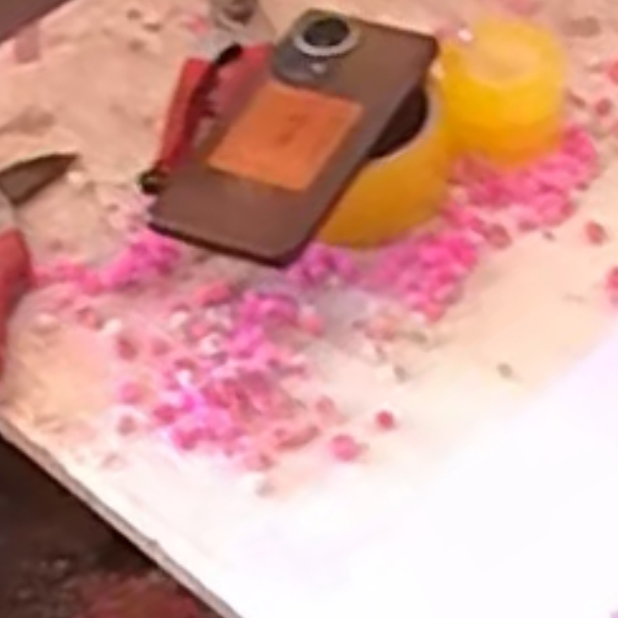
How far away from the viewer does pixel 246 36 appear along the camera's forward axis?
83.4 centimetres

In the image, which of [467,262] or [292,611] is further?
[467,262]

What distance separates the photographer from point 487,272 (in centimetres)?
70.1

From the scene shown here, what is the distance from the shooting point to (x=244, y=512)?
2.051 feet

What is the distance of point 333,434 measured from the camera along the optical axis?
645mm

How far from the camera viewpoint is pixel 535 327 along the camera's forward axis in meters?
0.676

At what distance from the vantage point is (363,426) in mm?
647

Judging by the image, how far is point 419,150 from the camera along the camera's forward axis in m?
0.709

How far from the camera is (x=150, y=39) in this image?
2.811ft

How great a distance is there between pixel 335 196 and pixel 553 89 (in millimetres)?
148

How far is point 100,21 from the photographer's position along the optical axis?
0.871 m

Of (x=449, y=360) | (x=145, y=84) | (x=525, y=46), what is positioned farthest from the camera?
(x=145, y=84)

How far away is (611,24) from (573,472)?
307 millimetres

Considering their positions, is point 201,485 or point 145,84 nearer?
point 201,485

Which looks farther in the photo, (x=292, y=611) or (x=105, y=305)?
(x=105, y=305)

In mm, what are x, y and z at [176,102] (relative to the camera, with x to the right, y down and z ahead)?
(-69, -107, 803)

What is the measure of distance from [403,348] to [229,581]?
137mm

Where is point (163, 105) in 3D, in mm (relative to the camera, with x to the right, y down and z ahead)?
(-76, -107, 808)

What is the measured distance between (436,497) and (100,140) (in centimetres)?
29.4

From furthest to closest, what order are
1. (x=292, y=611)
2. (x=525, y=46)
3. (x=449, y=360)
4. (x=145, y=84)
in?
(x=145, y=84)
(x=525, y=46)
(x=449, y=360)
(x=292, y=611)

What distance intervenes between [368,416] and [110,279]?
0.494 ft

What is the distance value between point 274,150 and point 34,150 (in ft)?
0.510

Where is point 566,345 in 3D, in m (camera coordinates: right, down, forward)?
(0.114, 0.016, 0.668)
